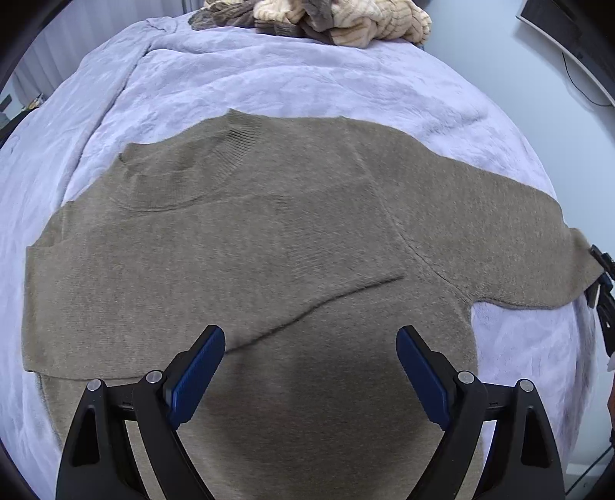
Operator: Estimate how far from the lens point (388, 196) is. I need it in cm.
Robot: 18.9 cm.
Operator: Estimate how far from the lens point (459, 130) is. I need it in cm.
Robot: 22.1 cm.
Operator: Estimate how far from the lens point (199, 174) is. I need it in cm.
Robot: 17.9 cm.
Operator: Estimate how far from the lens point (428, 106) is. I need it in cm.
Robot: 21.3 cm.
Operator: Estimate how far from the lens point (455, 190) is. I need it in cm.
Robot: 19.1 cm.
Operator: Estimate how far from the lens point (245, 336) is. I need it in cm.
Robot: 14.7 cm.
